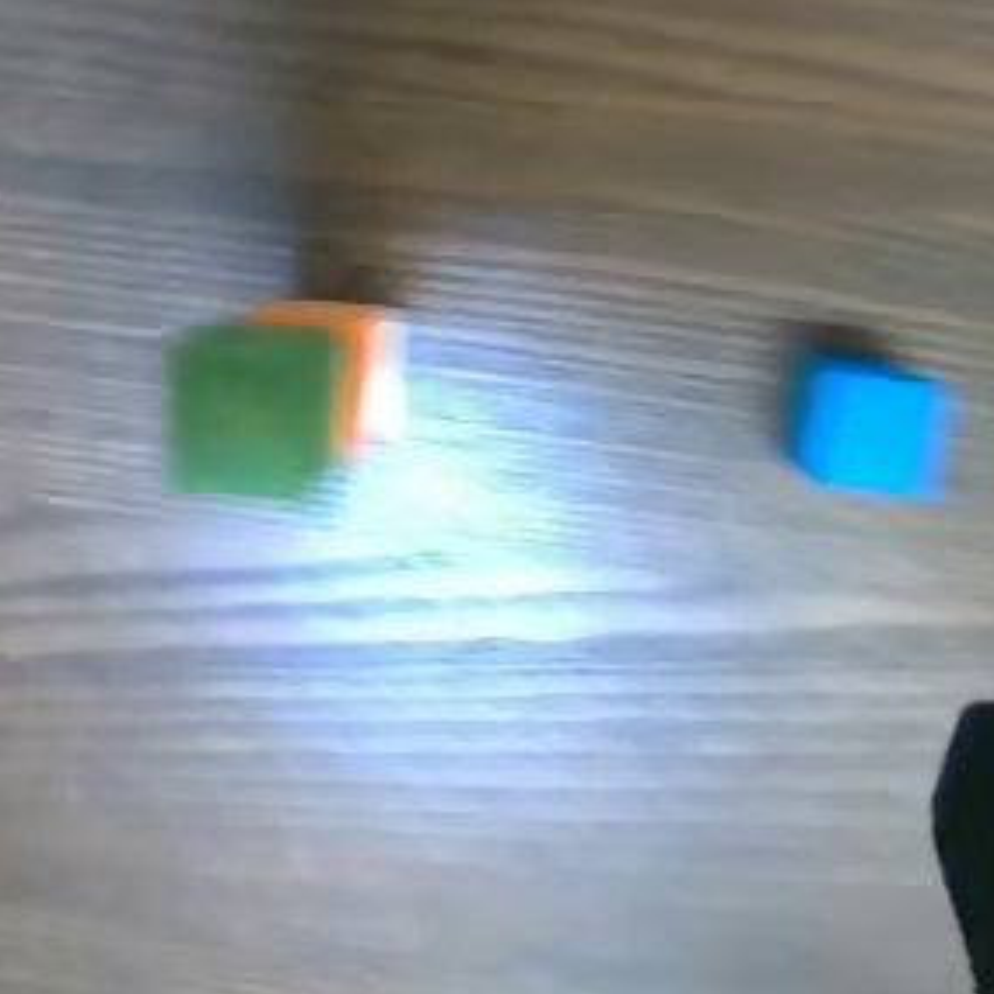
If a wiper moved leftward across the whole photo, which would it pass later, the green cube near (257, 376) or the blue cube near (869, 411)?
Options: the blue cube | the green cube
the green cube
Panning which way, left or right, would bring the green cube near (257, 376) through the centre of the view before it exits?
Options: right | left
left
